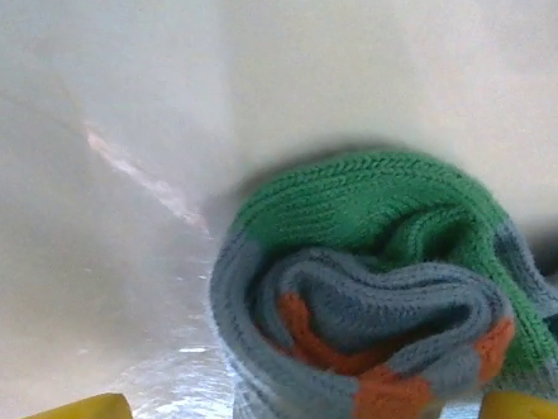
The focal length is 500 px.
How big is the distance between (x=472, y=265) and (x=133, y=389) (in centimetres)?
8.0

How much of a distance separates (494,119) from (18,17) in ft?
0.240

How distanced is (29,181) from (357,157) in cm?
5.1

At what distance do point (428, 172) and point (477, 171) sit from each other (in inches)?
0.62

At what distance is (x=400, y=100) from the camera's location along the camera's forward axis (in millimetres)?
80

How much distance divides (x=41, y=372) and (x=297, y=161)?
0.072 meters

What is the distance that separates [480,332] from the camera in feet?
0.255

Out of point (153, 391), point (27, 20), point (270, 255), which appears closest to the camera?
point (27, 20)

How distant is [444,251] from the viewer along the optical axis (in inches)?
3.55

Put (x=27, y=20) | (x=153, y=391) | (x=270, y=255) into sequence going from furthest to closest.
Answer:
(x=153, y=391) > (x=270, y=255) > (x=27, y=20)

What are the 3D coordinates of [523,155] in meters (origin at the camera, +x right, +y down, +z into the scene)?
(0.046, -0.010, 0.092)

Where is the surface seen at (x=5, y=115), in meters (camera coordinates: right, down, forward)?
(-0.037, -0.013, 0.069)

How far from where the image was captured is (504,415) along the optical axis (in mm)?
79

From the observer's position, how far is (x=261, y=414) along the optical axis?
8.0 centimetres

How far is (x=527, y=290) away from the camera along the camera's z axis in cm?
9.5

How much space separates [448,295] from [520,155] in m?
0.032

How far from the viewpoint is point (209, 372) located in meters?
0.117

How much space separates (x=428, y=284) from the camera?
8.2 cm

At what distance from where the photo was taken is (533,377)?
0.096 metres

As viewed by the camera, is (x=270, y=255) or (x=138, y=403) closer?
(x=270, y=255)

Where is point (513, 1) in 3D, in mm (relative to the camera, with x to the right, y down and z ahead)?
(34, -30, 73)

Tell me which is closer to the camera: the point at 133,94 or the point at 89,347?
the point at 133,94
